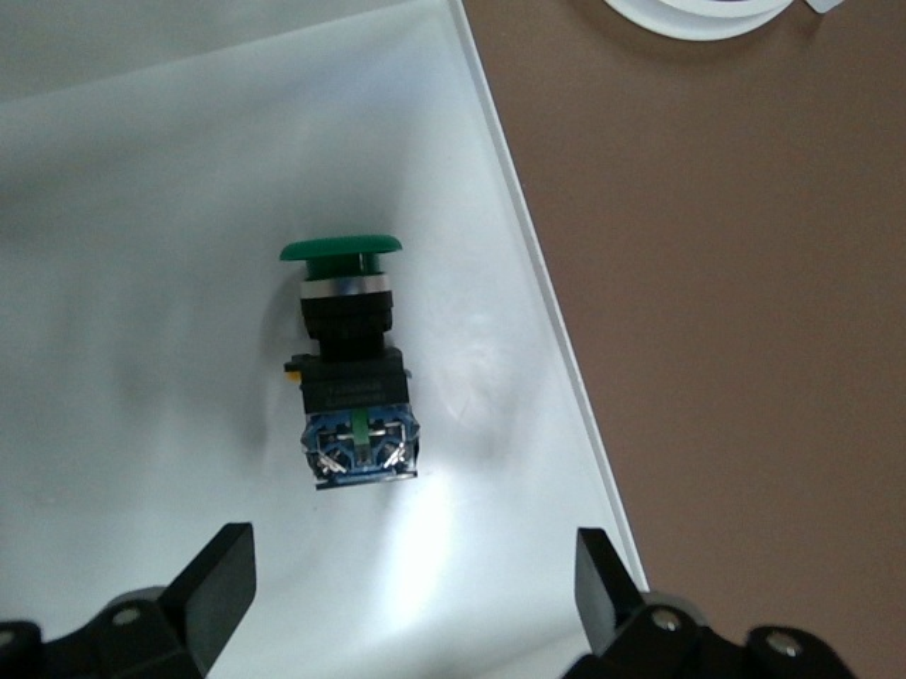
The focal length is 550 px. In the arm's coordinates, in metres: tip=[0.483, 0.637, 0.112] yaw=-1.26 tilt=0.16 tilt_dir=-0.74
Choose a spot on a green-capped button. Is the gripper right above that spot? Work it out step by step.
Green-capped button: at (348, 371)
Where the gripper would land: (410, 490)
Gap right in the image ≈ -0.020 m
Gap up in the image ≈ 0.050 m
Image right, in the arm's axes = (cos(yaw), sin(yaw)) = (cos(-1.26), sin(-1.26)) = (0.306, -0.952)
Image up, in the arm's axes = (-sin(yaw), cos(yaw)) = (0.952, 0.306)
Move = gap right * image right + gap up * image up = -0.020 * (0.306, -0.952) + 0.050 * (0.952, 0.306) = (0.041, 0.034) m
Target = tip + move = (0.483, 0.637) + (0.041, 0.034) = (0.524, 0.671) m
Distance to move = sqrt(0.041^2 + 0.034^2) = 0.053 m
Lined up (within 0.02 m)? 0.053 >= 0.02, so no
